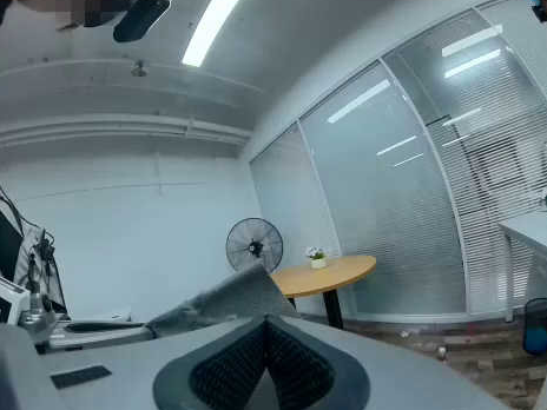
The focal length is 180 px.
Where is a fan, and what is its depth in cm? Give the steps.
Location: (254, 238)
Opposite edges: (226, 245), (282, 245)
Apparent span = 282 - 226 = 56 px
Physical span ≈ 72.6 cm
Distance from the camera = focal length · physical span / apparent span = 180 · 72.6 / 56 = 233.4 cm
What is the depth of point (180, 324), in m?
0.165
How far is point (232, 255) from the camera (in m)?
2.257
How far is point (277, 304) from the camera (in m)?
0.209
